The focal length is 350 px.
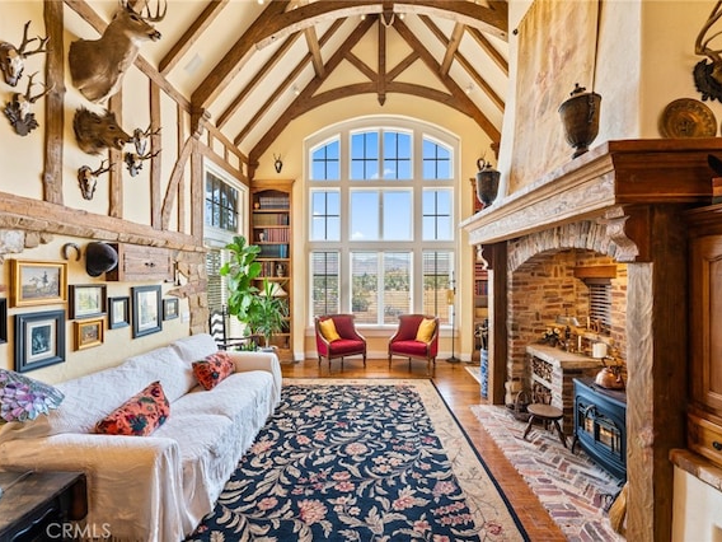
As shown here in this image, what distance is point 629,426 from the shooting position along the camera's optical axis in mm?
1998

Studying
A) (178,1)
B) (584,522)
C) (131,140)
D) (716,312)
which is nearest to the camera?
(716,312)

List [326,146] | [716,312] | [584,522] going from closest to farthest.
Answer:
[716,312] → [584,522] → [326,146]

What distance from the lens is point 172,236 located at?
3.87 m

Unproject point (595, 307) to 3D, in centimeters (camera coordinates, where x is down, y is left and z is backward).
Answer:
(39, -254, -380)

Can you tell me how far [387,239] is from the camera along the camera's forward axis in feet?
21.7

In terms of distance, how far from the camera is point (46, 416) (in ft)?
6.54

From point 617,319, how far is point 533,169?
169 centimetres

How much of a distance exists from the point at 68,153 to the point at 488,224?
147 inches

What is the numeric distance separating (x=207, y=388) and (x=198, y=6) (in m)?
3.71

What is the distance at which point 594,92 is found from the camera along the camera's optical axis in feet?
7.30

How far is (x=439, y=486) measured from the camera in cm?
260

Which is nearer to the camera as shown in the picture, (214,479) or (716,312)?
(716,312)

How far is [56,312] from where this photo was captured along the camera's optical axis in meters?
2.36

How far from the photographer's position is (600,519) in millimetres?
2260

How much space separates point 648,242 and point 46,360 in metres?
3.66

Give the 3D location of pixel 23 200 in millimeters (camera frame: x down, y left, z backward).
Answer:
(-431, 2062, -2154)

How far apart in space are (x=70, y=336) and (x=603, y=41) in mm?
4063

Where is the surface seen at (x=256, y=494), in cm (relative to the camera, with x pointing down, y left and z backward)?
(160, 75, -252)

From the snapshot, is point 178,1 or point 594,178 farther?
point 178,1

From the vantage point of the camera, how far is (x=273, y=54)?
479 cm

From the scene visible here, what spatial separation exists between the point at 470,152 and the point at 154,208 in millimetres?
5226

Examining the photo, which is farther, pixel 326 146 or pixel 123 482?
pixel 326 146
